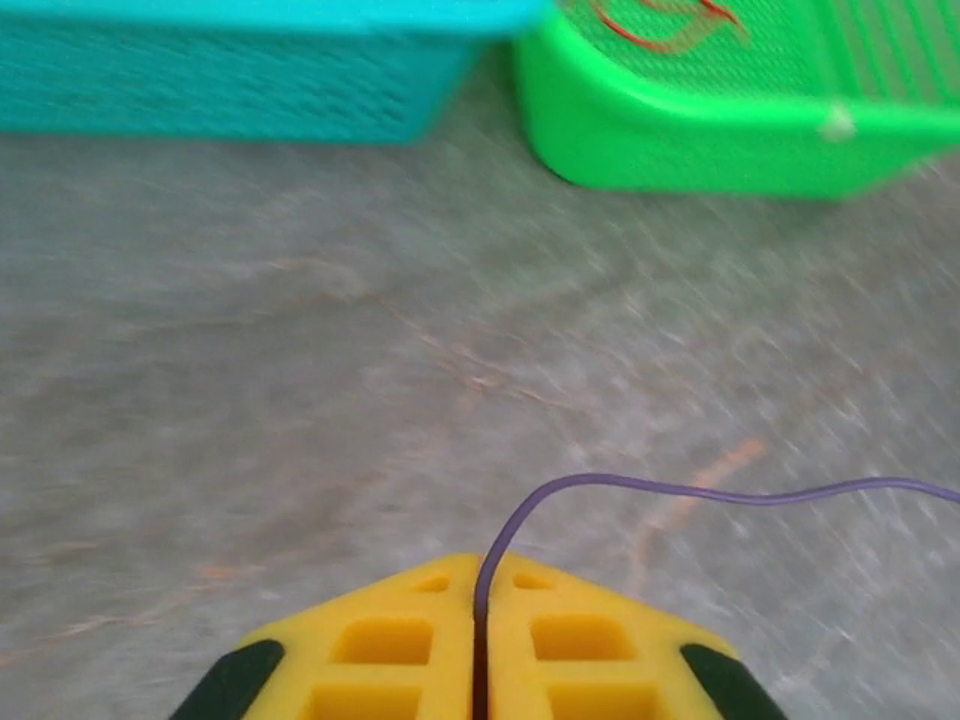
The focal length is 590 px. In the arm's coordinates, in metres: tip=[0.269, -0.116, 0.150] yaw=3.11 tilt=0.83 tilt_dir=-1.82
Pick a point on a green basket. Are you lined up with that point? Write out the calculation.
Green basket: at (645, 111)
Where the gripper would land if lowered vertically: (398, 579)
Gap right in the picture ≈ 0.067 m
Gap up in the picture ≈ 0.146 m
Picture right, in the arm's axes = (cos(yaw), sin(yaw)) = (cos(3.11), sin(3.11)) = (-1.000, 0.032)
Picture up, in the arm's axes = (-sin(yaw), cos(yaw)) = (-0.032, -1.000)
Move = gap right × picture right + gap up × picture up = 0.067 × (-1.000, 0.032) + 0.146 × (-0.032, -1.000) = (-0.072, -0.144) m
Target = tip + move = (0.269, -0.116) + (-0.072, -0.144) = (0.197, -0.260) m
Length of the move = √((-0.072)² + (-0.144)²) = 0.161 m
Lined up (within 0.02 m)? 0.161 ≥ 0.02, so no
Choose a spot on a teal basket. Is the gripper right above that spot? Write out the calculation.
Teal basket: at (327, 71)
Where the gripper would land if lowered vertically: (398, 579)
Gap right in the picture ≈ -0.038 m
Gap up in the picture ≈ 0.169 m
Picture right, in the arm's axes = (cos(yaw), sin(yaw)) = (cos(3.11), sin(3.11)) = (-1.000, 0.032)
Picture up, in the arm's axes = (-sin(yaw), cos(yaw)) = (-0.032, -1.000)
Move = gap right × picture right + gap up × picture up = -0.038 × (-1.000, 0.032) + 0.169 × (-0.032, -1.000) = (0.033, -0.170) m
Target = tip + move = (0.269, -0.116) + (0.033, -0.170) = (0.302, -0.286) m
Length of the move = √(0.033² + (-0.170)²) = 0.173 m
Lined up (within 0.02 m)? 0.173 ≥ 0.02, so no
